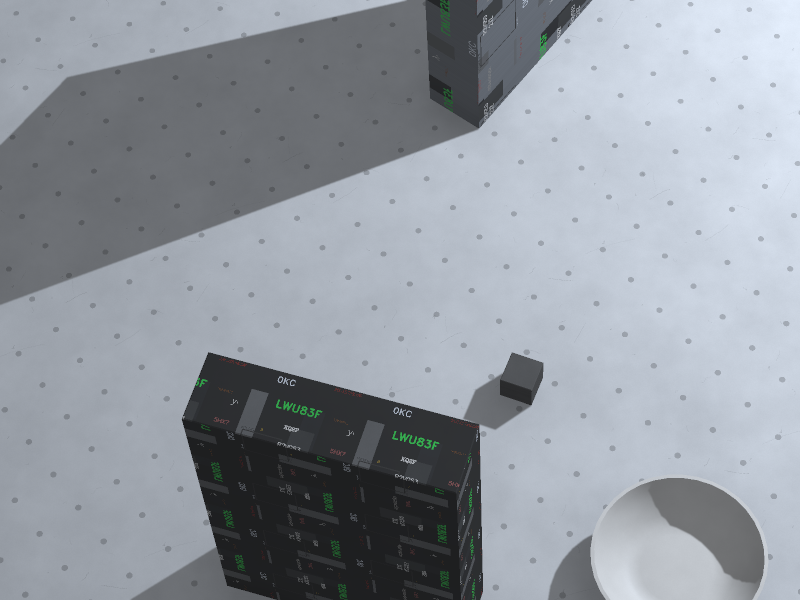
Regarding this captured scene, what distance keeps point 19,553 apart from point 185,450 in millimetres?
161

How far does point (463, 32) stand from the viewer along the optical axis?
6.579 feet

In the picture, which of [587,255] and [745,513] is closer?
[745,513]

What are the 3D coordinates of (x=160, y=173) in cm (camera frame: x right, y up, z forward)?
(-21.5, 11.4, 211.1)

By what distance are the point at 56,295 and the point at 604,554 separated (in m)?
0.534

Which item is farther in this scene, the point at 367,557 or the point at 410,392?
the point at 410,392

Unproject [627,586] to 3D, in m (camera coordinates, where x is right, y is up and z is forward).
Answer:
(0.183, -0.231, 1.894)

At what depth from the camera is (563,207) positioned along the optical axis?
207.7 centimetres

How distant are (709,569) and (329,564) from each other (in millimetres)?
321

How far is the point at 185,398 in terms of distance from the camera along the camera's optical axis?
200.0cm

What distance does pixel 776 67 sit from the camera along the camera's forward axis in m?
2.140

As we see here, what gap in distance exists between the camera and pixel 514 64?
2.105 metres

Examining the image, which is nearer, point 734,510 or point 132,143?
point 734,510

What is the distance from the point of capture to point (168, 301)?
6.714 ft

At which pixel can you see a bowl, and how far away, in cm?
(678, 543), 191.3 cm

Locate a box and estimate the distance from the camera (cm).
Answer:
(334, 489), 166.9 cm

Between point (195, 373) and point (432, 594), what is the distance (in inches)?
13.38

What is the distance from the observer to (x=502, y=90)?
83.30 inches

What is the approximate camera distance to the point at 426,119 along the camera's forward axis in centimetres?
212.7
